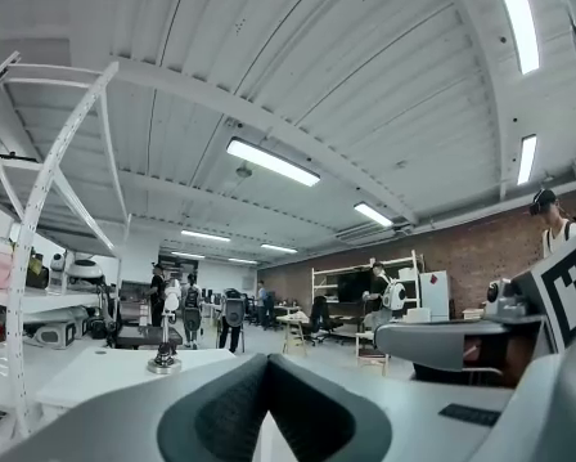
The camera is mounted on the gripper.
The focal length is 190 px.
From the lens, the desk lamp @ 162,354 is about 2.0ft away.
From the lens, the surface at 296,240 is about 18.3ft away.
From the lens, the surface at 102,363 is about 1.6ft away.
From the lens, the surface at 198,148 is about 7.3ft away.
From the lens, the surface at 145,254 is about 14.5ft away.
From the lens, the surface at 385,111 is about 5.9ft away.
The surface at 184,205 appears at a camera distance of 11.9ft.
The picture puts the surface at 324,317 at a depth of 14.1ft.
